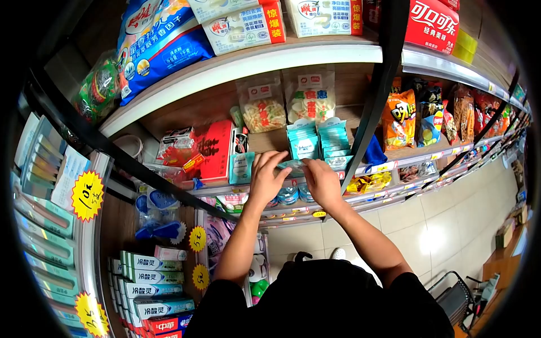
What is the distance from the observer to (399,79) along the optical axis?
0.48 meters

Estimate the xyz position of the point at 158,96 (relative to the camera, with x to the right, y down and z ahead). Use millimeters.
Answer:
(-199, -118, 227)

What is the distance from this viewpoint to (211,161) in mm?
629

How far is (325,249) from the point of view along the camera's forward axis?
56.72 inches

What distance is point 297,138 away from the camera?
52.2 centimetres

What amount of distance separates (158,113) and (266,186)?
1.991ft

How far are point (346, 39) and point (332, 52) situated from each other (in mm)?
38

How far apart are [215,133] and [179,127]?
0.728ft

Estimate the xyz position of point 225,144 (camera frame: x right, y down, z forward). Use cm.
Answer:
(-19.4, -8.7, 65.6)

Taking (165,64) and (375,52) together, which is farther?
(165,64)

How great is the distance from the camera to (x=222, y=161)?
2.025ft

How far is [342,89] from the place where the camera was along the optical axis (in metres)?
0.60

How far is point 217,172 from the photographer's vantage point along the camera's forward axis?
1.955ft

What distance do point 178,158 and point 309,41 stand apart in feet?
2.19

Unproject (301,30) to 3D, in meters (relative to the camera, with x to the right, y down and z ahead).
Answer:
(0.039, -0.195, 0.190)

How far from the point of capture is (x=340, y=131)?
501 mm

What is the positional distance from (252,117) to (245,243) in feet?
1.43

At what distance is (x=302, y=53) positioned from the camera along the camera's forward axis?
19.8 cm

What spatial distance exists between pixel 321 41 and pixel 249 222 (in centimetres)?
39.6
